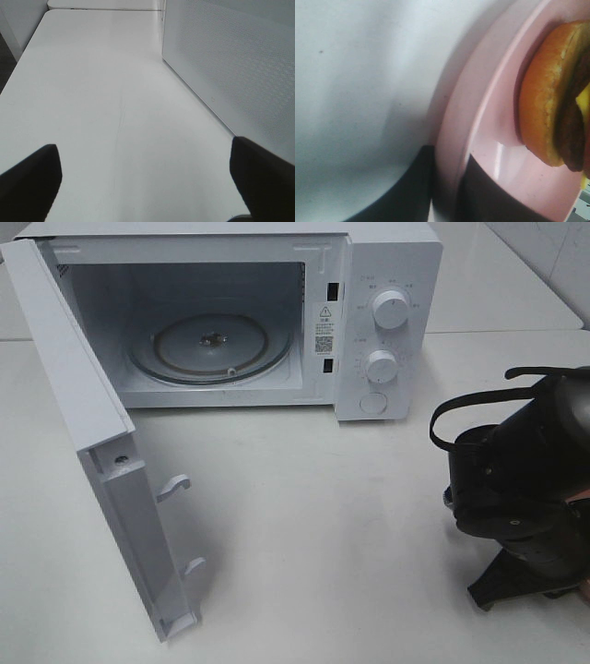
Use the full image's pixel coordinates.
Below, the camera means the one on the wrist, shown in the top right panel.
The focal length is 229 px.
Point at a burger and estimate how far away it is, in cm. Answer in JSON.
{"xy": [551, 97], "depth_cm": 13.4}
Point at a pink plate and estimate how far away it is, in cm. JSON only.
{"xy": [498, 138], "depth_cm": 15.1}
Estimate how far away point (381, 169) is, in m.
0.11
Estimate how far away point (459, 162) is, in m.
0.09
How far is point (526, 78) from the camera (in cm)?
14.4
